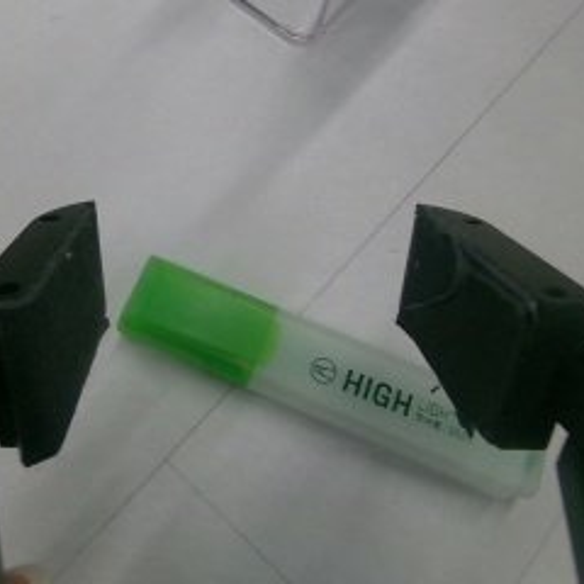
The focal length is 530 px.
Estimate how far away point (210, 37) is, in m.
0.19
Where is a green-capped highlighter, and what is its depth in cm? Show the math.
Location: (251, 344)
Edge pixels: (134, 291), (540, 467)
Size in pixels = √((540 - 134)² + (467 - 291)²) = 443 px
Real size ≈ 11.9 cm
Distance = focal length × real size / size in pixels = 530 × 11.9 / 443 = 14.2 cm
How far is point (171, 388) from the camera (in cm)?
15.1
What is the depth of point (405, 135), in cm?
18.1
